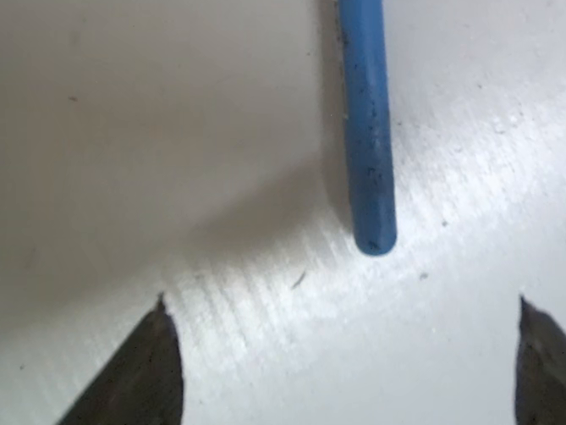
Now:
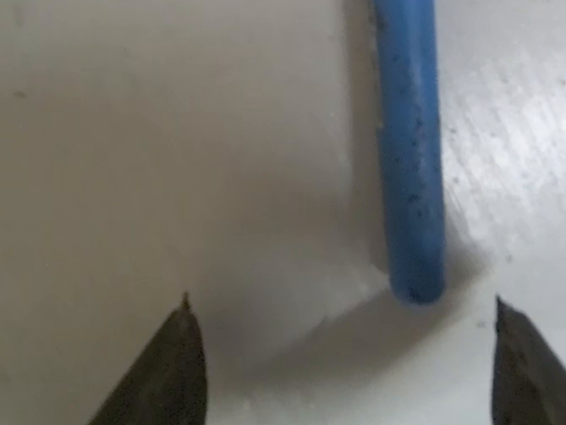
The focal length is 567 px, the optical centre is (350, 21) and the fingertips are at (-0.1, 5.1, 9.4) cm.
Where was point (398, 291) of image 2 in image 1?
[360, 242]
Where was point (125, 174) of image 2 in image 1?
[149, 155]
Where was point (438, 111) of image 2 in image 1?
[388, 107]
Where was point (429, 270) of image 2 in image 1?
[383, 227]
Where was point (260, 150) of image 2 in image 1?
[253, 135]
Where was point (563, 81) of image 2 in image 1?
[479, 85]
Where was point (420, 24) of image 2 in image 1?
[373, 42]
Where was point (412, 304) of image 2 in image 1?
[371, 253]
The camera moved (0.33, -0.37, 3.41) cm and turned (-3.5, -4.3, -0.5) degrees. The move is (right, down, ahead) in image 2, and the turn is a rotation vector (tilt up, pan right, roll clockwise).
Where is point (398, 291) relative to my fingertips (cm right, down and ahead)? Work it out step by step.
Same point in image 1: (360, 242)
Lens distortion: small
Without the rotation = (360, 242) rotated by (3.5, 4.3, 0.5) degrees = (400, 204)
Parallax in y = 204 − 291 = -87 px
Pixels from centre = 204 − 21 = 183 px
Depth = (focal length × move down − pixels from centre × move ahead) ÷ parallax = (567 × (-0.37) − 183 × 3.41) ÷ (-87) = (-209.79 − 624.03) ÷ (-87) = -833.82 ÷ (-87) = 9.6 cm
Right of the camera ≈ 0.8 cm
Down from the camera ≈ 4.3 cm
From the fingertips = (right, down, depth) − fingertips = (0.8, 4.3, 9.6) − (-0.1, 5.1, 9.4) = (0.9, -0.8, 0.2) cm
Between the fingers? maybe
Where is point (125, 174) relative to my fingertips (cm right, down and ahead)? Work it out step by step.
Same point in image 1: (149, 155)
Lens distortion: small
Without the rotation = (149, 155) rotated by (3.5, 4.3, 0.5) degrees = (197, 115)
Parallax in x = 197 − 125 = 72 px
Pixels from centre = 197 − 350 = -153 px
Depth = (focal length × move right − pixels from centre × move ahead) ÷ parallax = (567 × 0.33 − (-153) × 3.41) ÷ 72 = (187.11 − (-521.73)) ÷ 72 = 708.84 ÷ 72 = 9.8 cm
Right of the camera ≈ -3.9 cm
Down from the camera ≈ 2.5 cm
From the fingertips = (right, down, depth) − fingertips = (-3.9, 2.5, 9.8) − (-0.1, 5.1, 9.4) = (-3.8, -2.6, 0.4) cm
Between the fingers? no
